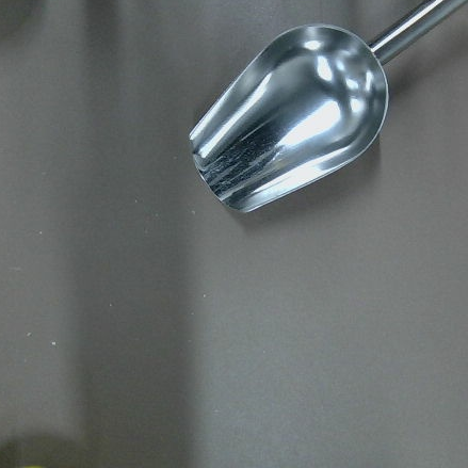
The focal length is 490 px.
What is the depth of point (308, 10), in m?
0.37
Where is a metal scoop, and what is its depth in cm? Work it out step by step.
Position in the image: (291, 116)
Edges: (301, 26), (386, 111)
Size in the image = √((386 - 301)² + (111 - 26)²) = 120 px
Actual size ≈ 8.0 cm
Depth = focal length · actual size / size in the image = 490 · 8.0 / 120 = 32.7 cm
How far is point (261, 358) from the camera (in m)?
0.37
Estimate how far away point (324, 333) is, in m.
0.37
